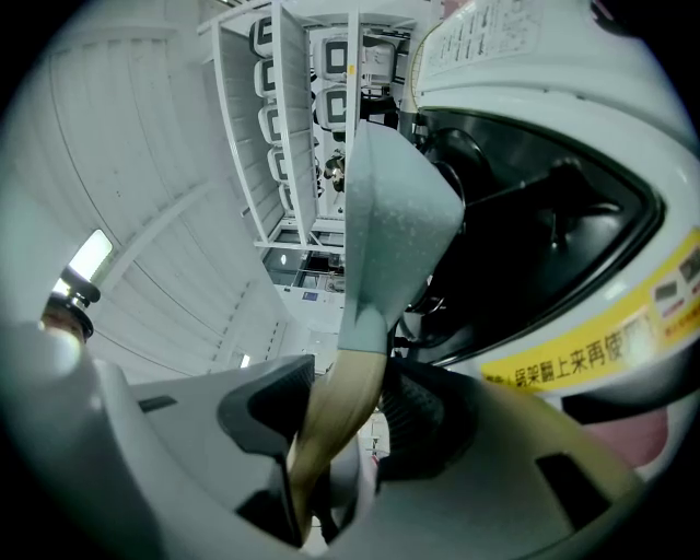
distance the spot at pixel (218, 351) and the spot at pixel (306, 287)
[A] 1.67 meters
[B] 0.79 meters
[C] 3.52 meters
[C]
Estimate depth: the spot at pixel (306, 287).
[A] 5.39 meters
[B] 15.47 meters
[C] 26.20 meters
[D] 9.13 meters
[A]
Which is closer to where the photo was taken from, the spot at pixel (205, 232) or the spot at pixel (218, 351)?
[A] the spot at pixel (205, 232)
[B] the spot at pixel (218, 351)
[A]
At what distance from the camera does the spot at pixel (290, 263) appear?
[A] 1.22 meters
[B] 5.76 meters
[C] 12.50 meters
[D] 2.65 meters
[B]
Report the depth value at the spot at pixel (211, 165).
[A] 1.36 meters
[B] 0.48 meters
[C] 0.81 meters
[A]
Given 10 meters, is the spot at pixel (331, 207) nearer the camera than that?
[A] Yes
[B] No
[A]
